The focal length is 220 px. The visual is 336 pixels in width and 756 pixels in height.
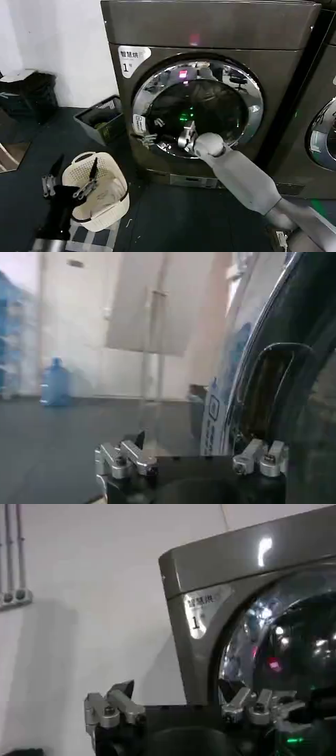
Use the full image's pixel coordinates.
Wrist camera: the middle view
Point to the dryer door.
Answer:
(313, 375)

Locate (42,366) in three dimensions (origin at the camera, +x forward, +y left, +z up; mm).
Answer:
(2831, 1558, 140)

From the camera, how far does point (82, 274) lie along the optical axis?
2843mm

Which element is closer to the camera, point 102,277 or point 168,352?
point 168,352

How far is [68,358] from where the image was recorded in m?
2.907

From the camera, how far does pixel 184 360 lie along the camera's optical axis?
3.051 metres

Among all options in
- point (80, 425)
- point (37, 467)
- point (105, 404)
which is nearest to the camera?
point (37, 467)

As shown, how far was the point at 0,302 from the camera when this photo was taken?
2.414m

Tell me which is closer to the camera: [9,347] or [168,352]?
[168,352]

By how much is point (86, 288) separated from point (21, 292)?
70.4 cm

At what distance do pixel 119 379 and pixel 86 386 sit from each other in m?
0.435

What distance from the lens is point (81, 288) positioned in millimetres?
2858

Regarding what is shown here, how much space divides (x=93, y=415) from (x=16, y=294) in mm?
1659

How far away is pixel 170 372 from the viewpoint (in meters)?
3.031

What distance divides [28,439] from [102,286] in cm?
212.5

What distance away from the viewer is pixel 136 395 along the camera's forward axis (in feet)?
10.241

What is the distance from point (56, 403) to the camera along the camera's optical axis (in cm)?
236.0

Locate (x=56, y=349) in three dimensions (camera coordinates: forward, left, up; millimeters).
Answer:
(2860, 1402, 356)
